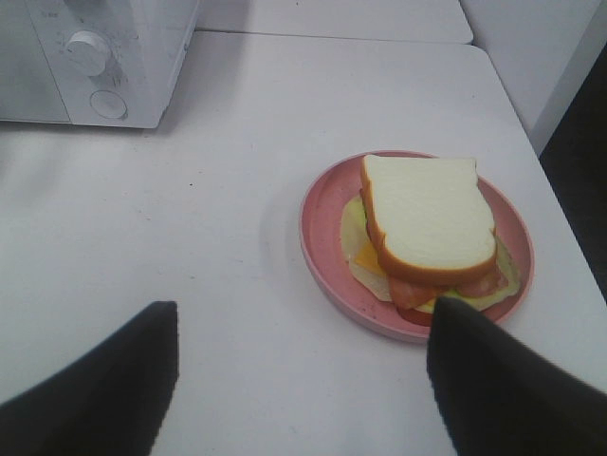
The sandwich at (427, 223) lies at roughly 40 cm from the camera.
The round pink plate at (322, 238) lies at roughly 44 cm from the camera.
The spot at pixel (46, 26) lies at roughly 43 cm from the camera.
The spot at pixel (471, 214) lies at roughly 41 cm from the camera.
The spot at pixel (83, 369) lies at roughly 8 cm from the camera.
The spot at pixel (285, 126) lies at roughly 56 cm from the camera.
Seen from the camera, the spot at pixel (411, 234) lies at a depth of 39 cm.
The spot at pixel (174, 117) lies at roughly 56 cm from the camera.
